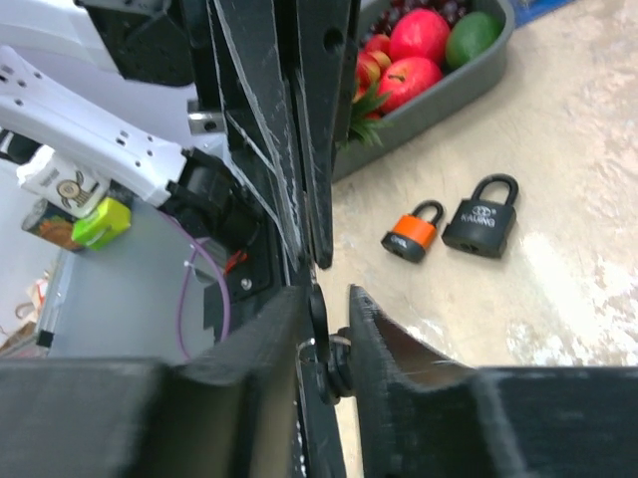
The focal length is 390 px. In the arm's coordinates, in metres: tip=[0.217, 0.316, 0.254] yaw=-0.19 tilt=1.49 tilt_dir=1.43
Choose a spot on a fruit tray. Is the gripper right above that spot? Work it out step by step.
Fruit tray: at (475, 79)
Going straight down, the gripper lands at: (471, 408)
Error right in the image ≈ 0.084 m
Error up in the image ≈ 0.326 m
Image right, in the arm's axes = (cos(yaw), sin(yaw)) = (cos(-0.19), sin(-0.19)) = (0.982, -0.189)
Image up, in the arm's axes = (-sin(yaw), cos(yaw)) = (0.189, 0.982)
Move = error right × image right + error up × image up = 0.084 × (0.982, -0.189) + 0.326 × (0.189, 0.982) = (0.144, 0.304) m
Target = tip + move = (0.217, 0.316) + (0.144, 0.304) = (0.361, 0.620) m
Length of the move = √(0.144² + 0.304²) = 0.336 m
Lined up (within 0.02 m)? 0.336 ≥ 0.02, so no
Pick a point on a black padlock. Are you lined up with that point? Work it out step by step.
Black padlock: at (479, 228)
Going straight down, the gripper lands at: (471, 408)
Error right in the image ≈ 0.045 m
Error up in the image ≈ 0.146 m
Image right, in the arm's axes = (cos(yaw), sin(yaw)) = (cos(-0.19), sin(-0.19)) = (0.982, -0.189)
Image up, in the arm's axes = (-sin(yaw), cos(yaw)) = (0.189, 0.982)
Move = error right × image right + error up × image up = 0.045 × (0.982, -0.189) + 0.146 × (0.189, 0.982) = (0.072, 0.135) m
Target = tip + move = (0.217, 0.316) + (0.072, 0.135) = (0.289, 0.451) m
Length of the move = √(0.072² + 0.135²) = 0.153 m
Lined up (within 0.02 m)? 0.153 ≥ 0.02, so no
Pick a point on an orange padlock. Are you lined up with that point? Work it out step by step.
Orange padlock: at (413, 234)
Going straight down, the gripper lands at: (471, 408)
Error right in the image ≈ -0.019 m
Error up in the image ≈ 0.165 m
Image right, in the arm's axes = (cos(yaw), sin(yaw)) = (cos(-0.19), sin(-0.19)) = (0.982, -0.189)
Image up, in the arm's axes = (-sin(yaw), cos(yaw)) = (0.189, 0.982)
Move = error right × image right + error up × image up = -0.019 × (0.982, -0.189) + 0.165 × (0.189, 0.982) = (0.013, 0.166) m
Target = tip + move = (0.217, 0.316) + (0.013, 0.166) = (0.230, 0.482) m
Length of the move = √(0.013² + 0.166²) = 0.167 m
Lined up (within 0.02 m)? 0.167 ≥ 0.02, so no
